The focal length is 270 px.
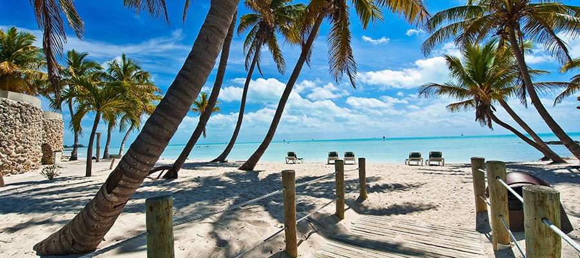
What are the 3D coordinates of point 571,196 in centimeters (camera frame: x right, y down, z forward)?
(578, 138, 557)

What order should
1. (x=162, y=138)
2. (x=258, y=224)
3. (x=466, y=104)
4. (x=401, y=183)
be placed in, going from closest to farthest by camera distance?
(x=162, y=138) → (x=258, y=224) → (x=401, y=183) → (x=466, y=104)

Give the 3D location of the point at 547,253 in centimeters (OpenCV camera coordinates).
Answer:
(150, 73, 158)

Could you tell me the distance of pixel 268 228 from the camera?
12.6ft

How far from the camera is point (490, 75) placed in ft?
42.5

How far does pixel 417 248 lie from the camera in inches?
136

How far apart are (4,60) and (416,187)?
74.4 feet

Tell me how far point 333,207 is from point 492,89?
40.9ft

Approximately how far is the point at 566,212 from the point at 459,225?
1.88 m

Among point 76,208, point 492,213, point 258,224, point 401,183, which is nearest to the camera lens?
point 492,213

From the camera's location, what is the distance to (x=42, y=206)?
4.72 m

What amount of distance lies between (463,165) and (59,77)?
15156 millimetres

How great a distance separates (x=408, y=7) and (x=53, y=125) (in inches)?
783

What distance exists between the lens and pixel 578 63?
40.3 ft

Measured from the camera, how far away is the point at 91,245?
103 inches

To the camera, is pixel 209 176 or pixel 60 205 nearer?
pixel 60 205

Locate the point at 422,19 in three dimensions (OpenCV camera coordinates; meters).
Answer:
(4.09, -3.40, 8.39)

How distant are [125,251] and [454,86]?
1510cm

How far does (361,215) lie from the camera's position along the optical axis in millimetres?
5078

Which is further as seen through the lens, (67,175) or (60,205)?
(67,175)

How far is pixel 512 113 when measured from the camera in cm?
1270

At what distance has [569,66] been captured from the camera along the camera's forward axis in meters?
12.8

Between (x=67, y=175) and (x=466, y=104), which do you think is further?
(x=466, y=104)
